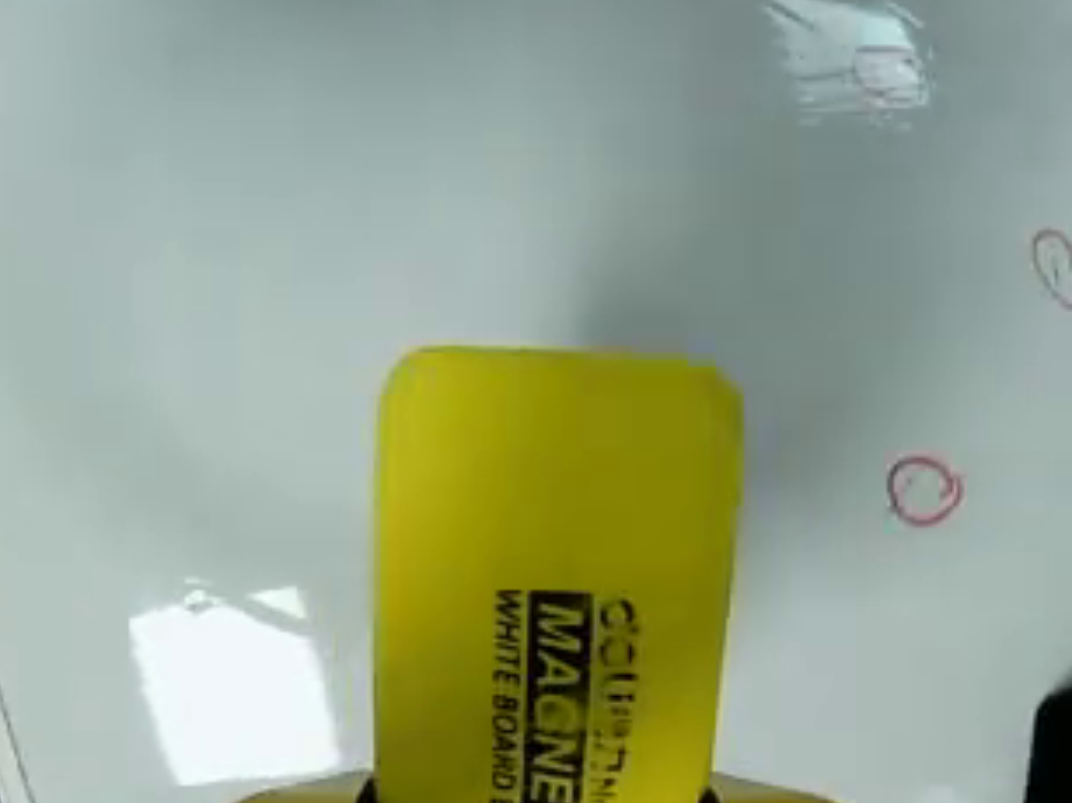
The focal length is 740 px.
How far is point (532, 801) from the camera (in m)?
0.093
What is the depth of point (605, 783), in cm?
9.4
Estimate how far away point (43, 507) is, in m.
0.209
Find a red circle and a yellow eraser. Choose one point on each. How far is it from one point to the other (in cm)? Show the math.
Red circle: at (1052, 242), depth: about 24.6 cm
Yellow eraser: at (556, 521), depth: about 9.4 cm
Gap across the image: about 23.9 cm
Depth gap = 24.6 - 9.4 = 15.2 cm
Total distance = sqrt(gap across the image^2 + depth gap^2) = sqrt(23.9^2 + 15.2^2) = 28.3 cm
